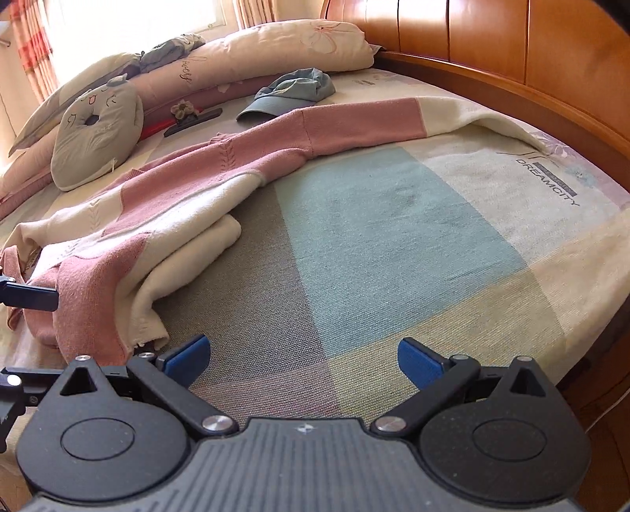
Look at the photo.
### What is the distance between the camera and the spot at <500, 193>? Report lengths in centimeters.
24.9 centimeters.

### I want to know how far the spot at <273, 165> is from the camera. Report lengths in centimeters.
32.4 centimeters.

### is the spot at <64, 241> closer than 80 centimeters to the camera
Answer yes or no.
Yes.

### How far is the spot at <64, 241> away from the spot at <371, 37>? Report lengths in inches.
46.3 inches.

